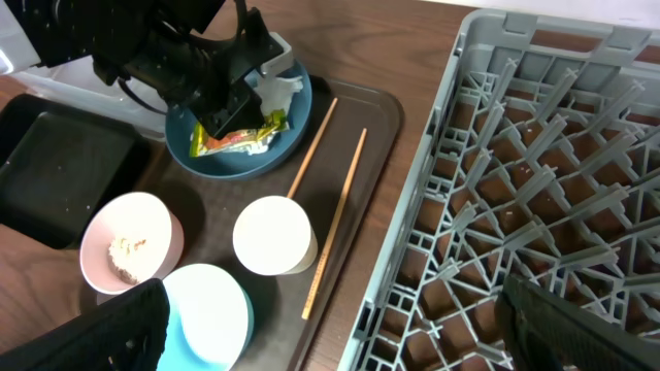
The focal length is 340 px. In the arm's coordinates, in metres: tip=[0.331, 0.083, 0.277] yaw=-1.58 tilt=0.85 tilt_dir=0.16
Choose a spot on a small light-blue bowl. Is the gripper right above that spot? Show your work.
Small light-blue bowl: pixel (228, 166)
Going straight down, the gripper lands at: (376, 321)
Error right in the picture ~ -0.190 m
Error up in the picture ~ 0.192 m
Picture right, in the arm's axes = (cos(yaw), sin(yaw)) = (cos(-1.58), sin(-1.58)) = (-0.009, -1.000)
Picture up, in the arm's axes = (-sin(yaw), cos(yaw)) = (1.000, -0.009)
Move = error right * picture right + error up * picture up = -0.190 * (-0.009, -1.000) + 0.192 * (1.000, -0.009) = (0.194, 0.188) m
New position = tip + move = (0.331, 0.083) + (0.194, 0.188) = (0.525, 0.271) m
Distance to move = sqrt(0.194**2 + 0.188**2) = 0.270 m
Lined up (within 0.02 m)? 0.270 >= 0.02, so no
